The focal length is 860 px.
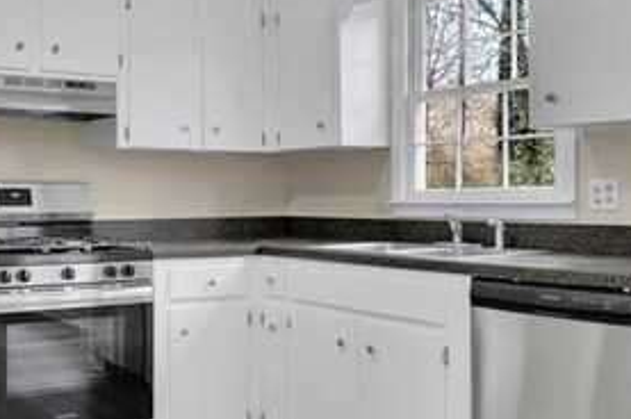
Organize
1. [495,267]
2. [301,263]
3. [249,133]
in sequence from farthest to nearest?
1. [249,133]
2. [301,263]
3. [495,267]

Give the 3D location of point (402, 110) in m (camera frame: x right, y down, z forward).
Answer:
(0.39, -0.46, 4.13)

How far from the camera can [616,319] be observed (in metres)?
2.57

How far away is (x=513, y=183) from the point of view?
12.2 ft

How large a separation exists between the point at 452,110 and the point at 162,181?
150 cm

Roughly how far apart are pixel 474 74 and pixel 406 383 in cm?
144

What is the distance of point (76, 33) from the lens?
3.78 metres

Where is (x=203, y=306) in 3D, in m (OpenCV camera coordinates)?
(-0.50, 0.43, 3.79)

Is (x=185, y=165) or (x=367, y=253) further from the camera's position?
(x=185, y=165)

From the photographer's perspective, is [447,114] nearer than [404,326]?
No

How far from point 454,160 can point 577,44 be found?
3.33 feet

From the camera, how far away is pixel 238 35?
14.3 ft

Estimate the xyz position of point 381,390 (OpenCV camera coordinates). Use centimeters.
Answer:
(24, 68, 329)

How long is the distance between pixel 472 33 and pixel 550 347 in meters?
1.65

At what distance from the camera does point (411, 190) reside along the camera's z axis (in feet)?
13.5

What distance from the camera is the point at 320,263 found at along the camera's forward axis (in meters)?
3.59

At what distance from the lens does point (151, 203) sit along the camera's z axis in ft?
14.4

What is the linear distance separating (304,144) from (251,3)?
80 cm

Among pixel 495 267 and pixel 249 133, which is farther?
pixel 249 133

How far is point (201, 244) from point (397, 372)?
1.15 m

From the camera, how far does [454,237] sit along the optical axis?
3.70 meters

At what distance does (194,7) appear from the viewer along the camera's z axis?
4.21 meters

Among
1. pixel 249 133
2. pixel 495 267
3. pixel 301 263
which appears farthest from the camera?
pixel 249 133
